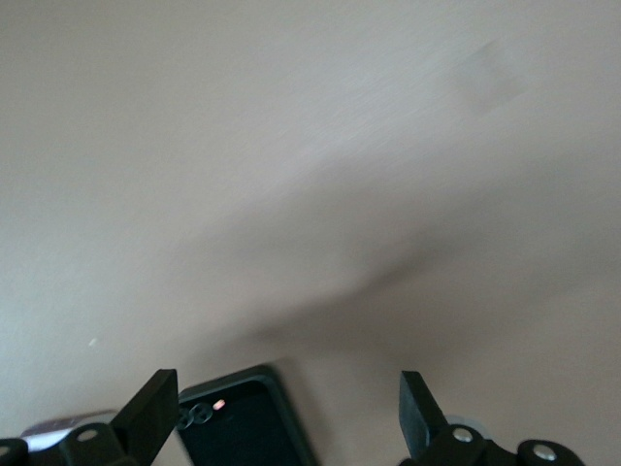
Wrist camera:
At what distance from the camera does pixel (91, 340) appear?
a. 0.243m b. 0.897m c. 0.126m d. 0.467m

a

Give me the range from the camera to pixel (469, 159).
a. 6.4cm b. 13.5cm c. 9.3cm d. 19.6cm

d

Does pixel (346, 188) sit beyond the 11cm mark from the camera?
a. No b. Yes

b

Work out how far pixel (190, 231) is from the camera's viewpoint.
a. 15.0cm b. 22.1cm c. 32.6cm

b

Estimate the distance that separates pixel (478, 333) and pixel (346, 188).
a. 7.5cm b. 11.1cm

b

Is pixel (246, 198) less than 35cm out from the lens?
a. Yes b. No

a

